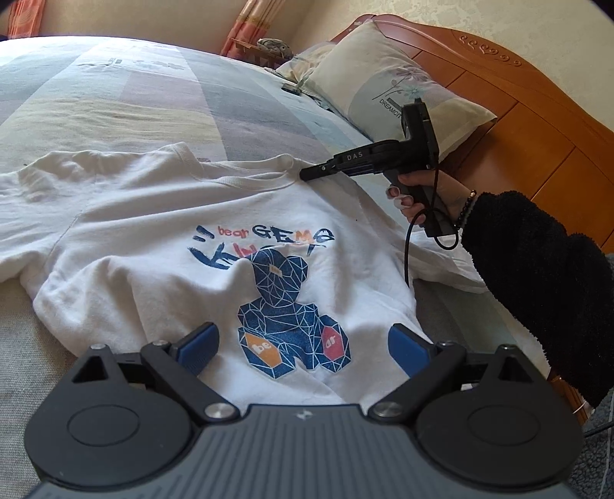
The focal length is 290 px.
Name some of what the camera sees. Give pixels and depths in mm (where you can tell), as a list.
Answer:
- wooden headboard [538,126]
- pillow [388,88]: 763 mm
- white T-shirt [161,238]: 215 mm

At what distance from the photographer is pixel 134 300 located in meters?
0.13

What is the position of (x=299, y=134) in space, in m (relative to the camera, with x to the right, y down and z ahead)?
(-0.008, -0.260, 0.556)

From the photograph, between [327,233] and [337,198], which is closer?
[327,233]

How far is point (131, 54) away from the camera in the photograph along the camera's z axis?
1.859 feet

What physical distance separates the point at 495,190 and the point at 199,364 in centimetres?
90.9

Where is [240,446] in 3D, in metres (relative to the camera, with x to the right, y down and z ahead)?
(-0.013, 0.038, 0.048)

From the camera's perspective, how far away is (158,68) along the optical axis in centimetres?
53.6

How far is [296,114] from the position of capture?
685mm

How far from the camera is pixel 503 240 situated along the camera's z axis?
29.6 centimetres

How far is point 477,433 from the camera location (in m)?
0.04

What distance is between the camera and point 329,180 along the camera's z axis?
0.40 metres

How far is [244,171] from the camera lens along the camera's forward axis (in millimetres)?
348

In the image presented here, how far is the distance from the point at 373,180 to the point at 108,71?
2.077 feet

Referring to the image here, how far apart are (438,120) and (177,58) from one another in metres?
0.88

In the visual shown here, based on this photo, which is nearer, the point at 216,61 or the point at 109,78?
the point at 109,78

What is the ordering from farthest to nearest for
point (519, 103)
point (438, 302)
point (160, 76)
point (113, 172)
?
point (519, 103) > point (160, 76) > point (438, 302) > point (113, 172)

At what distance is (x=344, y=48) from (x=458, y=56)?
1.574 feet
